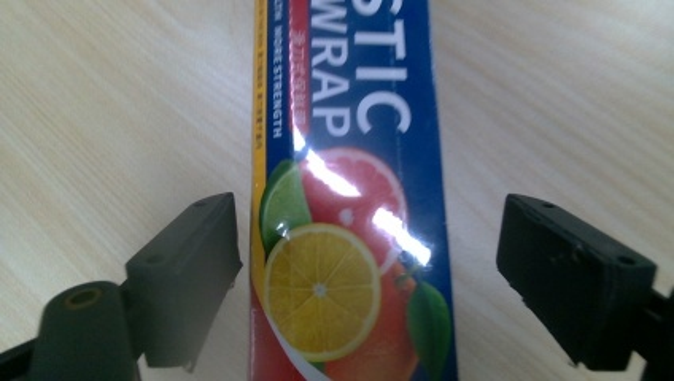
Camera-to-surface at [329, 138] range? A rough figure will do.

Estimated at 0.09 m.

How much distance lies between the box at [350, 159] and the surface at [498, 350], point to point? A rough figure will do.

Around 0.10 m, point to point.

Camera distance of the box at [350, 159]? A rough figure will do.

Somewhere near 0.09 m.

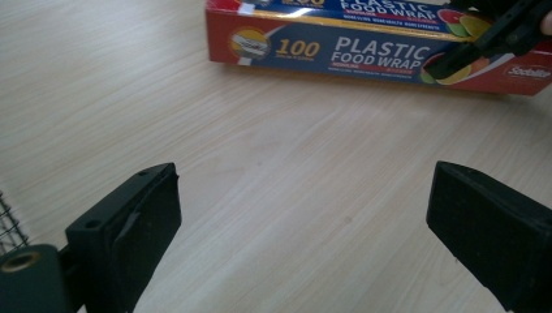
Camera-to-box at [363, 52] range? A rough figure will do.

Estimated at 0.25 m.

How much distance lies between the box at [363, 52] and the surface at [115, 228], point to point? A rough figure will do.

Around 0.25 m, point to point.

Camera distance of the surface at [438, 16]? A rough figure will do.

Somewhere near 0.25 m.

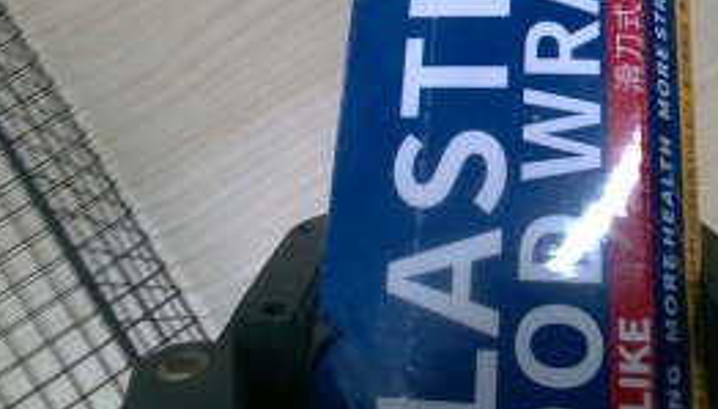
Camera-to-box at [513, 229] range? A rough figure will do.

Estimated at 0.07 m.

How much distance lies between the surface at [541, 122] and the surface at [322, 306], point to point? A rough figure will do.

Around 0.04 m, point to point.

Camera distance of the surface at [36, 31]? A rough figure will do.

Somewhere near 0.28 m.

